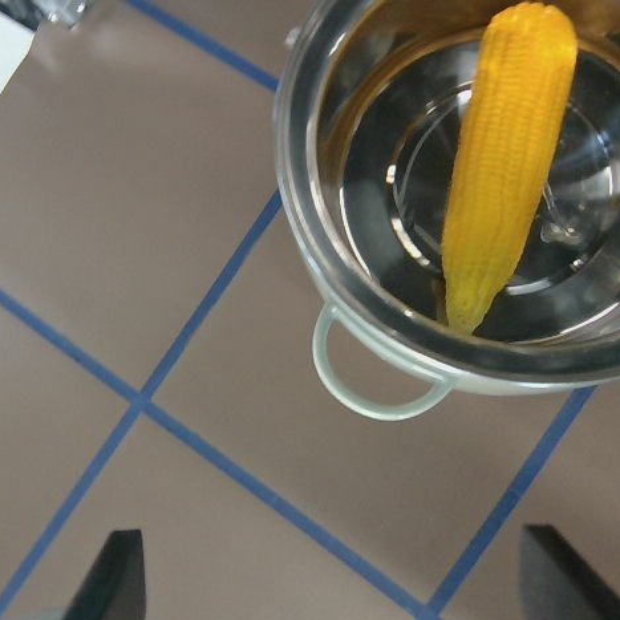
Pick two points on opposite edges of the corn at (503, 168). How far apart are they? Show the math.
Physical span ≈ 4.8 cm
Edges: (456, 157), (546, 178)
Apparent span = √((546 - 456)² + (178 - 157)²) = 92 px
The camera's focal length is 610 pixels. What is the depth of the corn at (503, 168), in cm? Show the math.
Depth = focal length · physical span / apparent span = 610 · 4.8 / 92 = 31.8 cm
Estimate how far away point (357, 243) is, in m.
0.362
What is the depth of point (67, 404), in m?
0.445
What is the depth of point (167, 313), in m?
0.438
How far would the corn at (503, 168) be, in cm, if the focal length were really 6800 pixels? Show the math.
Depth = focal length · physical span / apparent span = 6800 · 4.8 / 92 = 354.8 cm
